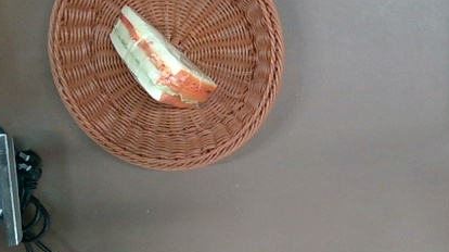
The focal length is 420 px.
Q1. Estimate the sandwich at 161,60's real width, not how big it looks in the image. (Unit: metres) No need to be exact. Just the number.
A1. 0.06

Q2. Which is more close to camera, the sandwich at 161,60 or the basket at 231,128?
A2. sandwich

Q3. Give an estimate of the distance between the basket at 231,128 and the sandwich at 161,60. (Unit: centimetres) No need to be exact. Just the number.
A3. 14

